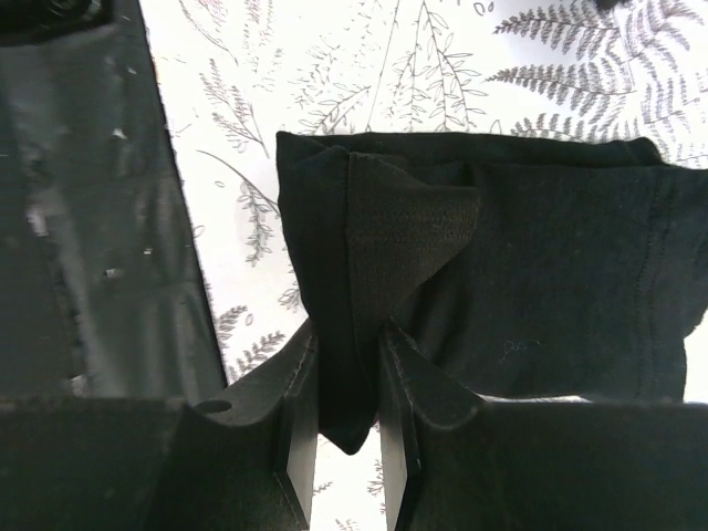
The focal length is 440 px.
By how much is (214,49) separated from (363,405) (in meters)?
0.147

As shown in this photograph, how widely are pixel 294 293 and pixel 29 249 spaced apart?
4.68 inches

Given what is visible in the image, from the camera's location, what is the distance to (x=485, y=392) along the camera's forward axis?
0.171 metres

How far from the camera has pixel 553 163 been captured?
0.537 feet

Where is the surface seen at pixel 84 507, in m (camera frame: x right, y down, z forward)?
(-0.018, 0.016, 0.029)

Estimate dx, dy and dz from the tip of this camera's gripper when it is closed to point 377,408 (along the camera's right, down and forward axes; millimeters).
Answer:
(8, 23, -17)

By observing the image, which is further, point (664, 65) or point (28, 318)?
point (28, 318)

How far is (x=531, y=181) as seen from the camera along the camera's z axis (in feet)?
0.519

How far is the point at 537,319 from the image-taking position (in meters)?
0.163

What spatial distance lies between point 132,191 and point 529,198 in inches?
6.29

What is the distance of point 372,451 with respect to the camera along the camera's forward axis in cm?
19.3

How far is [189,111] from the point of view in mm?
175

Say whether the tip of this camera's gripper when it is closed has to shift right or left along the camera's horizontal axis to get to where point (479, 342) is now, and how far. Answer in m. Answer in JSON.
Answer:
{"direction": "right", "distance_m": 0.049}

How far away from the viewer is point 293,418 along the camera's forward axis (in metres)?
0.073

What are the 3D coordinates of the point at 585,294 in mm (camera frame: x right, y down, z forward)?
(87, 9, 163)

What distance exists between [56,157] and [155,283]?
67 millimetres

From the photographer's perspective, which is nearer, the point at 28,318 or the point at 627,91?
the point at 627,91

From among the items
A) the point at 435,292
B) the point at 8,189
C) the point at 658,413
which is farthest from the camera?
the point at 8,189

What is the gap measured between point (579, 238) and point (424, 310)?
63 mm

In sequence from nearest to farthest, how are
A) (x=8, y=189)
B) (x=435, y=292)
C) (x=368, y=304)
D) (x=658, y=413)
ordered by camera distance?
(x=658, y=413), (x=368, y=304), (x=435, y=292), (x=8, y=189)

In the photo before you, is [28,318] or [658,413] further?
[28,318]

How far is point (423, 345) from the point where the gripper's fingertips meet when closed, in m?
0.034

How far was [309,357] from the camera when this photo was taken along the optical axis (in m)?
0.103

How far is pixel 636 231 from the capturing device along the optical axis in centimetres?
16.2

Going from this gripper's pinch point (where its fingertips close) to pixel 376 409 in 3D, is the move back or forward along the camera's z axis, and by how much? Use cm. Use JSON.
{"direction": "back", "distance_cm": 2.0}

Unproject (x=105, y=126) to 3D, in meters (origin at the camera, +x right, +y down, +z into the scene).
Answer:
(-0.104, -0.060, 0.179)

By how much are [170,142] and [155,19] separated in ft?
0.155
